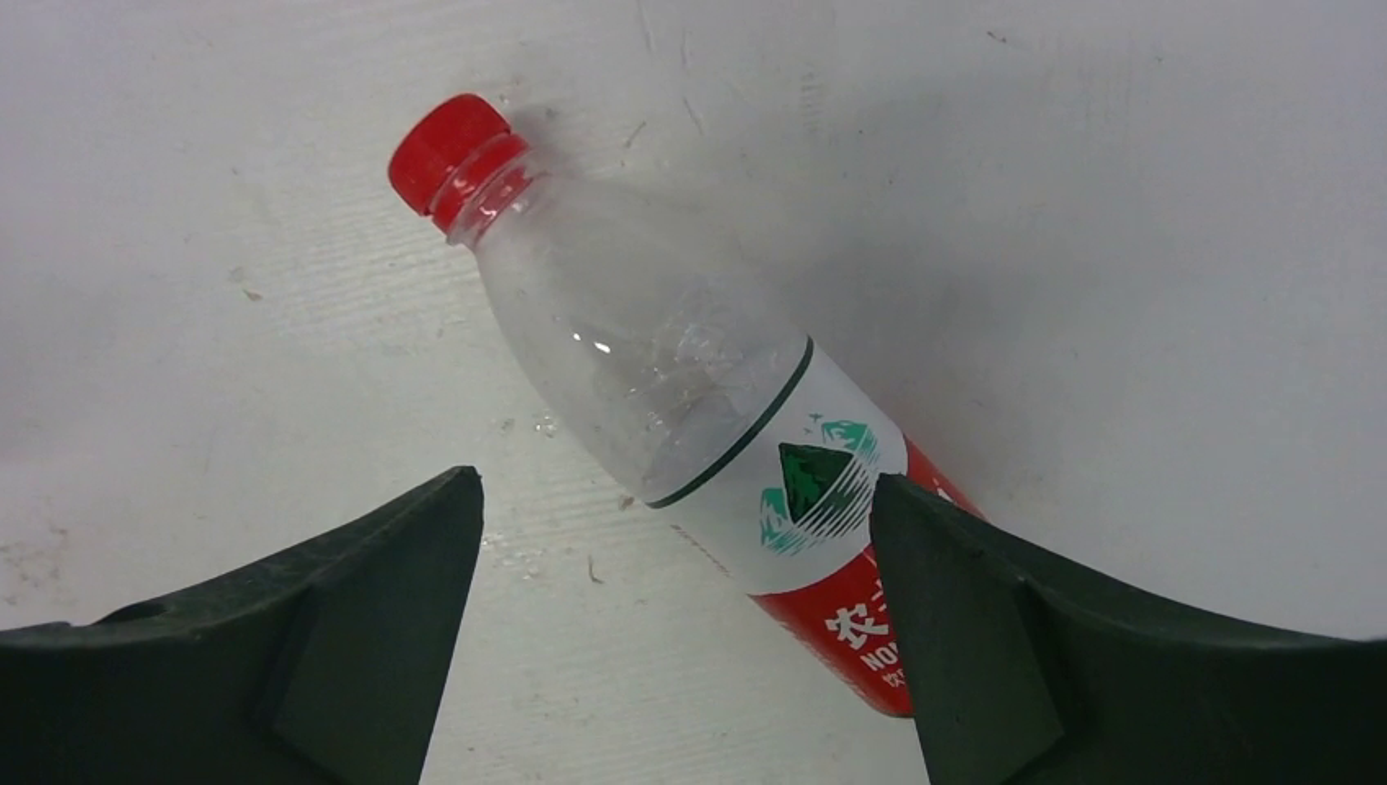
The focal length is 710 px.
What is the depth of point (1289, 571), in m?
0.24
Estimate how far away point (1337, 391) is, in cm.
22.4
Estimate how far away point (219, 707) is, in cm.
6.5
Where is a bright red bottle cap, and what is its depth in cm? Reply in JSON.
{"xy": [460, 146], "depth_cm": 16.5}
